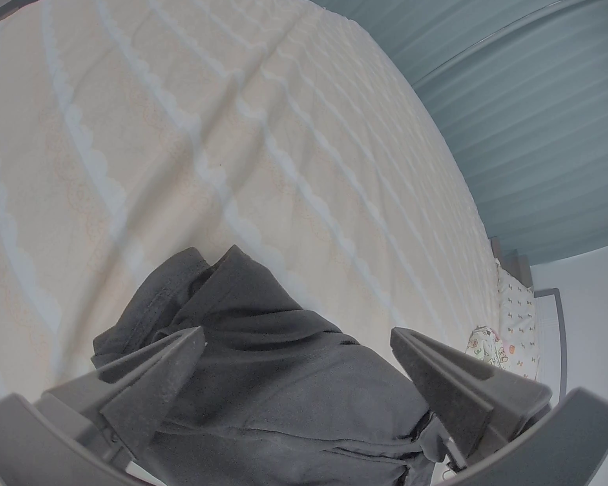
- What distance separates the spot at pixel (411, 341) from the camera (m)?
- About 0.079 metres from the camera.
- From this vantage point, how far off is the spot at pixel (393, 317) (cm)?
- Its depth is about 24.3 centimetres.
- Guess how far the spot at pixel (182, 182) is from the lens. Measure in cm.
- About 12.6 centimetres.
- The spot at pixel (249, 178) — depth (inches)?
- It's about 6.3 inches away.
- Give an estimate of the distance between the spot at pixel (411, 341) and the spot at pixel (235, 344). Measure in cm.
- Just about 10.2 centimetres.
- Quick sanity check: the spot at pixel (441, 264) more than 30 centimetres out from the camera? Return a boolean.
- True
